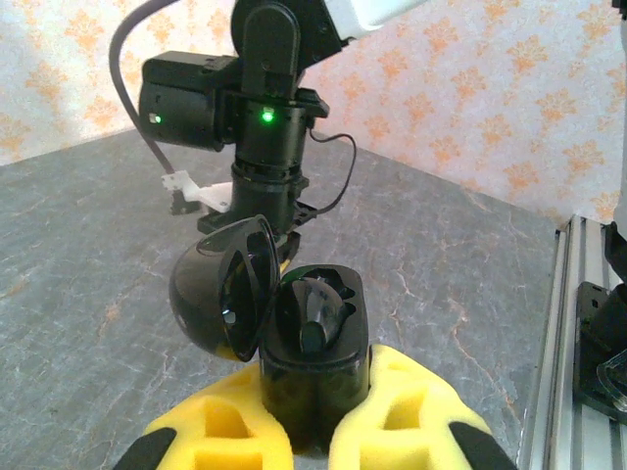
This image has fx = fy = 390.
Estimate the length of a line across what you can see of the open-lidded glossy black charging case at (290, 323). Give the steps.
Actual size ≈ 4.3 cm
Edges: (208, 237), (363, 399)
Size in pixels = sqrt((363 - 208)^2 + (399 - 237)^2) = 224 px
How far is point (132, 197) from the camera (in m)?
0.519
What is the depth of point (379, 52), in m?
0.716
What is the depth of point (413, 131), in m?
0.747
